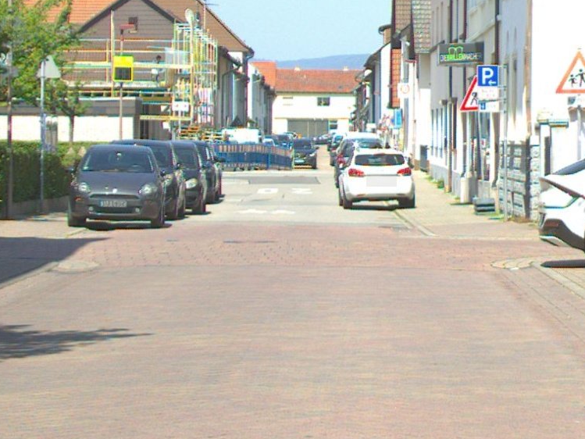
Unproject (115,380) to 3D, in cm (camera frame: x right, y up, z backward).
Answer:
(-109, -99, -1672)

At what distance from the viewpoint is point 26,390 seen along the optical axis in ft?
53.1

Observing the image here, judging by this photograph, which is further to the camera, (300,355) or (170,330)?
(170,330)

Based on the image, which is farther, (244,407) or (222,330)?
(222,330)

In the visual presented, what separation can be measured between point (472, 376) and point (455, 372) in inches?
9.8

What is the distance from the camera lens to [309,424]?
14.1 meters

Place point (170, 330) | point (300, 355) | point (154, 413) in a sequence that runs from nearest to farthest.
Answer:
point (154, 413)
point (300, 355)
point (170, 330)

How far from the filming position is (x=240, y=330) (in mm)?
21125

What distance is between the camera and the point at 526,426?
558 inches

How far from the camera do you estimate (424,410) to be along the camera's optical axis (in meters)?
14.8

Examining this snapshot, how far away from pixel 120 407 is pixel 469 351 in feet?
14.3

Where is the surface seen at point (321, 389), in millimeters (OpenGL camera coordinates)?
(173, -1004, -15937)

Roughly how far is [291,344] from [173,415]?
15.6 ft

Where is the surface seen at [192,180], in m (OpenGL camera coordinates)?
(-2.00, 0.79, -53.77)

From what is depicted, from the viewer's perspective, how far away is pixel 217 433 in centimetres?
1383

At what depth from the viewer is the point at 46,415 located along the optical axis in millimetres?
14754

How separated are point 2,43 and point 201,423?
35.0m

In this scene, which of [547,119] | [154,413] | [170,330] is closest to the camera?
[154,413]

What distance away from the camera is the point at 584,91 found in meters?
43.9

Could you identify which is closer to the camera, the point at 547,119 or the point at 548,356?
the point at 548,356

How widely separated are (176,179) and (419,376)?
3141cm

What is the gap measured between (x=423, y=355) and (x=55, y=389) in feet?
10.5

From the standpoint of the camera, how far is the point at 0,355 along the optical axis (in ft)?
62.6
